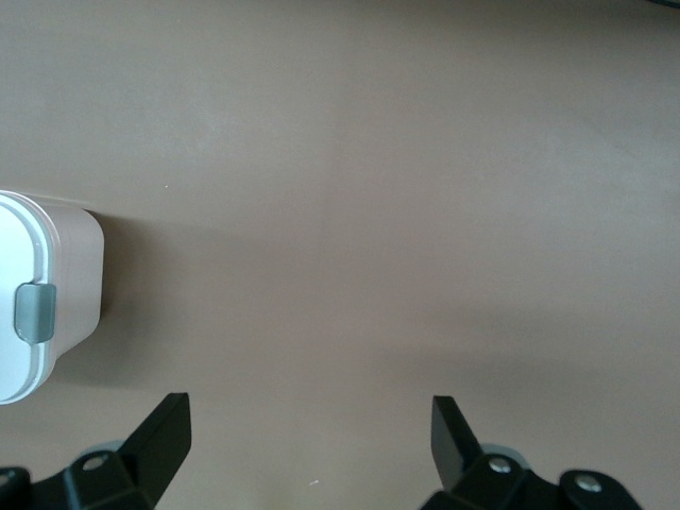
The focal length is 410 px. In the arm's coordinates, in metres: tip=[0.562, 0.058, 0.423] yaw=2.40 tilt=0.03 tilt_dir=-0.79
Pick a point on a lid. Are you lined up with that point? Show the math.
Lid: at (27, 286)
Going straight down, the gripper lands at: (341, 264)
Offset right in the picture ≈ -0.332 m
Offset up in the picture ≈ 0.001 m
Picture right, in the arm's axes = (cos(yaw), sin(yaw)) = (cos(2.40), sin(2.40)) = (-0.737, 0.675)
Picture up, in the arm's axes = (-sin(yaw), cos(yaw)) = (-0.675, -0.737)
Move = offset right · picture right + offset up · picture up = -0.332 · (-0.737, 0.675) + 0.001 · (-0.675, -0.737) = (0.244, -0.225) m
New position = tip + move = (0.562, 0.058) + (0.244, -0.225) = (0.806, -0.167) m
Length of the move = √(0.244² + (-0.225)²) = 0.332 m
Lined up (within 0.02 m)? 0.332 ≥ 0.02, so no
